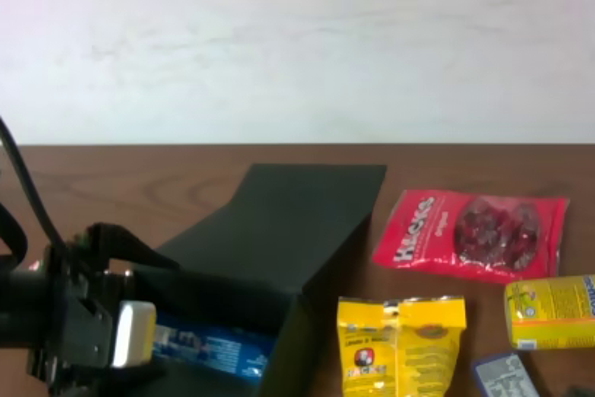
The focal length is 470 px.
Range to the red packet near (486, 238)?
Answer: 44.2 centimeters
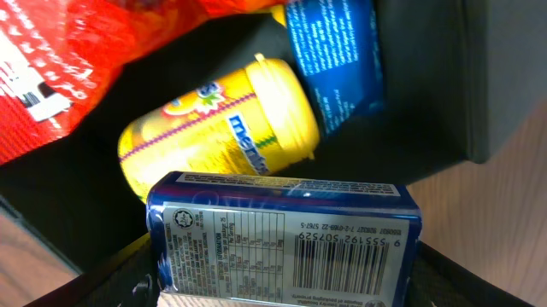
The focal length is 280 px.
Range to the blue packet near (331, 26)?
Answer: 12.6 centimeters
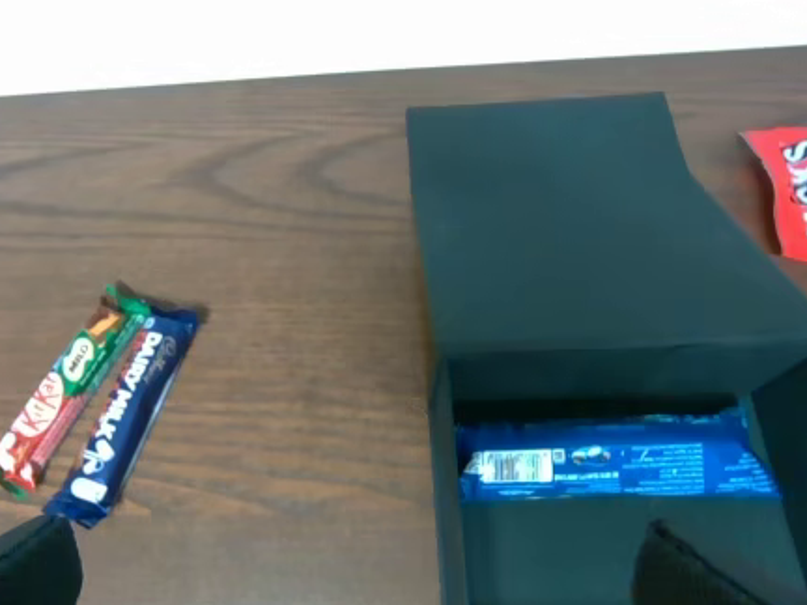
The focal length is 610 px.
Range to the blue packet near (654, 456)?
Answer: 31.9 centimeters
